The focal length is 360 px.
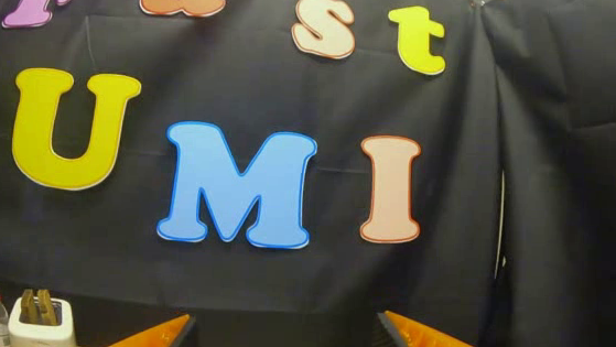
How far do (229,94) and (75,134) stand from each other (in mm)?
385

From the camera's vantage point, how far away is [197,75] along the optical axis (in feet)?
2.60

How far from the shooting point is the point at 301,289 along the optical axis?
2.556 feet

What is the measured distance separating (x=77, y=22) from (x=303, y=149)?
71.1cm

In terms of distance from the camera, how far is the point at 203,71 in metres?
0.80

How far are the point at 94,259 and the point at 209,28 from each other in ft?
2.30

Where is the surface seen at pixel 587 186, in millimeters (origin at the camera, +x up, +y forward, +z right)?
(-38, 663, 682)

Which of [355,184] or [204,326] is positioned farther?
[355,184]

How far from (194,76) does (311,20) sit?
15.13 inches

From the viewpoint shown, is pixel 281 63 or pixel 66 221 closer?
pixel 66 221

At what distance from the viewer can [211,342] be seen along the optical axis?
704 millimetres

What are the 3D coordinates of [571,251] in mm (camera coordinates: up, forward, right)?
(-216, 671, 646)

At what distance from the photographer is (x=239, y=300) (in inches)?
29.11

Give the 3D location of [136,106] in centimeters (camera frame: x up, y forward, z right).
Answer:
(17.6, 73.8, -39.4)

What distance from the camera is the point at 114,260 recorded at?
67.8cm

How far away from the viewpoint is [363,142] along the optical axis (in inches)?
34.62

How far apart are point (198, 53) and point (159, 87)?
141mm

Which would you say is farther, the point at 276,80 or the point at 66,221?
the point at 276,80

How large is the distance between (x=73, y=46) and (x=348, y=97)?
732 millimetres

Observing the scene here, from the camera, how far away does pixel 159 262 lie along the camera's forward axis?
70.7cm

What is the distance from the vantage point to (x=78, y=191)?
26.43 inches
